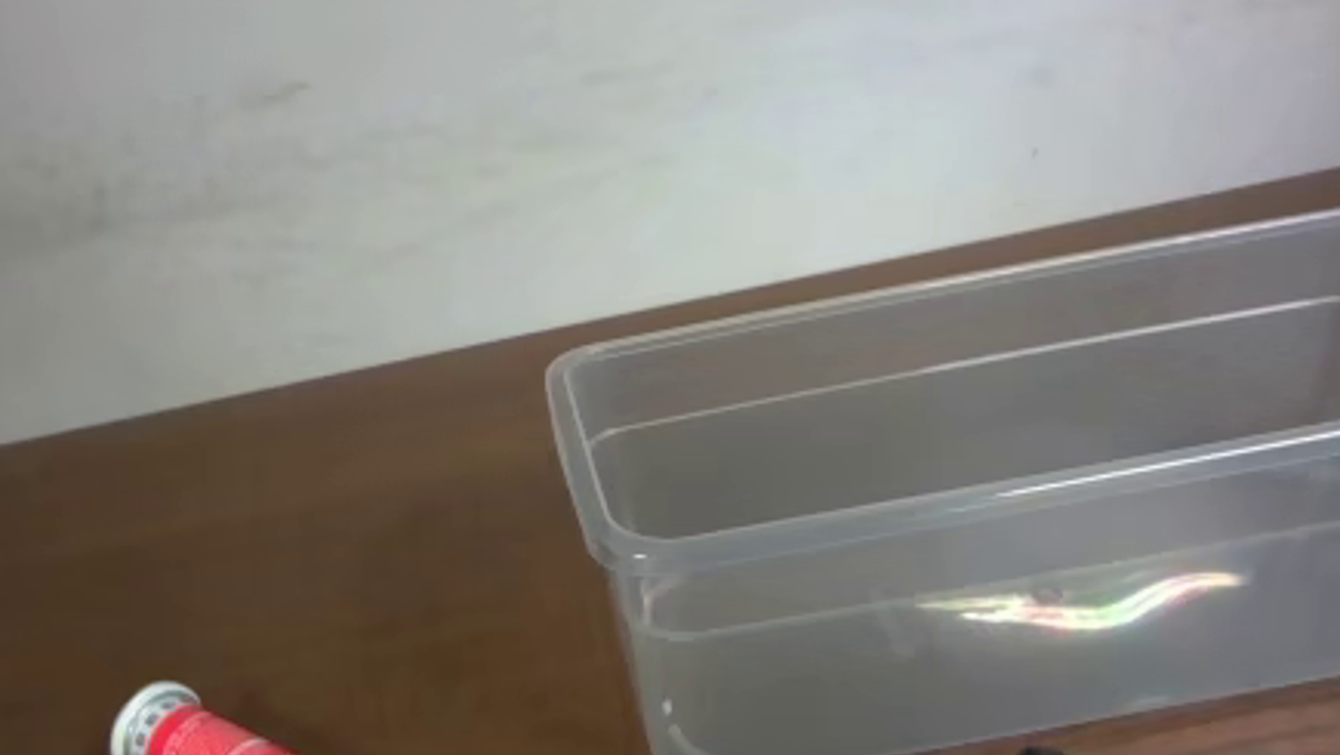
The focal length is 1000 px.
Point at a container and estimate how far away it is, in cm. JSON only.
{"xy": [990, 503], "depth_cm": 24.6}
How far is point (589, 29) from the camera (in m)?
0.557
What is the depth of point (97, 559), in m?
0.477
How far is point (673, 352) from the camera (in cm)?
33.6
